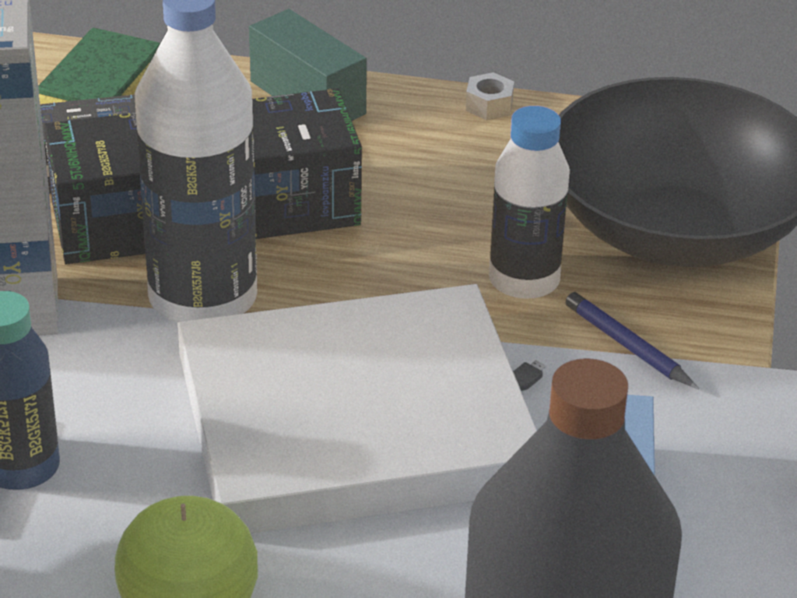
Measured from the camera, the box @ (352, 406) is 1.25m away.
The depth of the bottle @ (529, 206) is 1.32m.
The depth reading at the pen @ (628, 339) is 1.33m.
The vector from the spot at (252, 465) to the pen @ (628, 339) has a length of 0.26m.
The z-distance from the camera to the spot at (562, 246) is 1.36m.
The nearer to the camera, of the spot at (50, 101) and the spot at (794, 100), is the spot at (50, 101).
